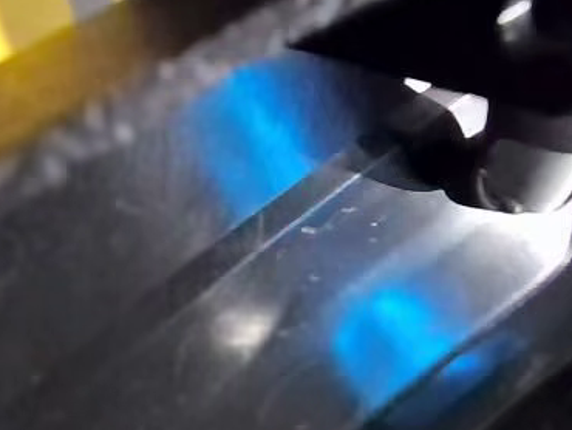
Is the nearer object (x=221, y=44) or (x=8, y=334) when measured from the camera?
(x=221, y=44)

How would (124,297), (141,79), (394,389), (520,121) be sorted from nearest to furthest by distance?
(141,79), (520,121), (124,297), (394,389)

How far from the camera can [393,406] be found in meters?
0.164

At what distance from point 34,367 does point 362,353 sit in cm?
8.9

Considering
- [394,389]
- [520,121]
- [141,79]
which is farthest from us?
[394,389]

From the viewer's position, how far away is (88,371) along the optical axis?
11.5 centimetres

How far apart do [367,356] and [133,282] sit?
77mm

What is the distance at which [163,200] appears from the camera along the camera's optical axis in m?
0.097

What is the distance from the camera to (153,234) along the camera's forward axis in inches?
4.05

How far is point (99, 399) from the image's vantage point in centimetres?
12.0

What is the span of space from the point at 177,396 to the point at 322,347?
0.042 meters

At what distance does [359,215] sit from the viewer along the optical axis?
0.396ft

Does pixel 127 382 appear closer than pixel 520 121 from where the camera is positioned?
No

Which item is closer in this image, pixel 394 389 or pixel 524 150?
pixel 524 150

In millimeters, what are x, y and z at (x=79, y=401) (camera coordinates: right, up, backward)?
(-49, -44, -117)

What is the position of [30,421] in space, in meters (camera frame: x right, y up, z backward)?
(-0.057, -0.046, -0.110)

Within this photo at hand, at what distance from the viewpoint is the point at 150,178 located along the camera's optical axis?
0.300ft

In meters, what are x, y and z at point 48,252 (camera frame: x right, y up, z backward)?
(-0.044, -0.007, -0.090)

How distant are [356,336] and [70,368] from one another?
0.077 meters

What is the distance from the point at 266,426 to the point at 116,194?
3.55 inches

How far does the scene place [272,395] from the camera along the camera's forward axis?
14.3 cm

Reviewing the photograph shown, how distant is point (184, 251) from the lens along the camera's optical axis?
111 millimetres
